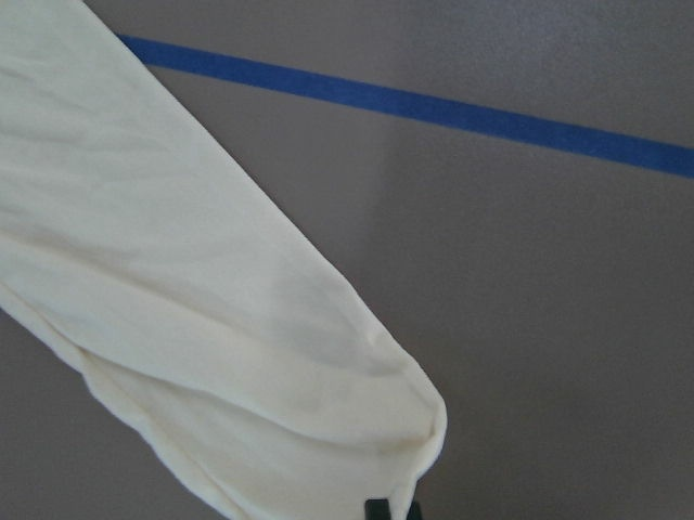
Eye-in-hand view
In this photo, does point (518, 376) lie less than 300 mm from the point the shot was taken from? yes
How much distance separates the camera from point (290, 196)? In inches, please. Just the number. 7.9
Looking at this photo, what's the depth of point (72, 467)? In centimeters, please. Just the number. 21.4
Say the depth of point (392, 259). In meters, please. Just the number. 0.193
